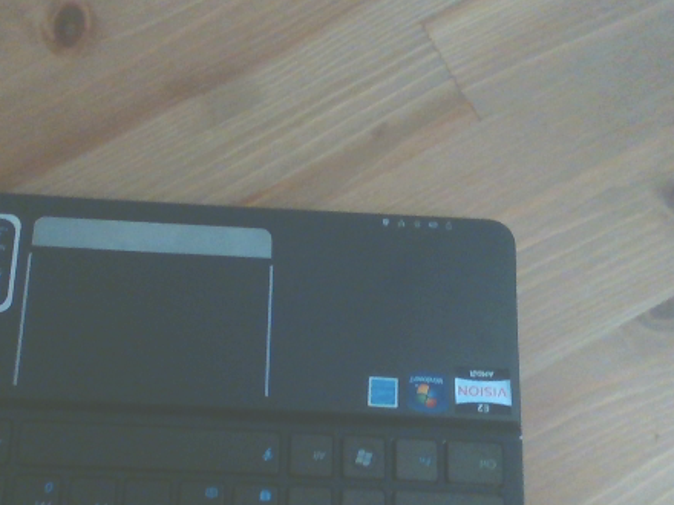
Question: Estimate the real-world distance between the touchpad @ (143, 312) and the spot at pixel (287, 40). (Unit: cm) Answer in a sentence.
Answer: Measured in 3D, the distance from the touchpad @ (143, 312) to the spot at pixel (287, 40) is 12.4 cm.

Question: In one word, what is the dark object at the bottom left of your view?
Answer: Laptop

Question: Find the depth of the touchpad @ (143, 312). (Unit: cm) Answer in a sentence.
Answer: The range from the camera to the touchpad @ (143, 312) is 31.3 cm.

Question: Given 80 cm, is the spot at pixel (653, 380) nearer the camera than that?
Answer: Yes

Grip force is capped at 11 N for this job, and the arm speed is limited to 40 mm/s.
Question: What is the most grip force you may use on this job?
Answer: I may use at most 11 N of grip force.

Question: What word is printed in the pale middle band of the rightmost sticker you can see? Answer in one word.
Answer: Vision

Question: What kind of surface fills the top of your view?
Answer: It is a light brown wooden surface made of boards.

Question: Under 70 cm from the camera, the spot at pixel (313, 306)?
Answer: Yes

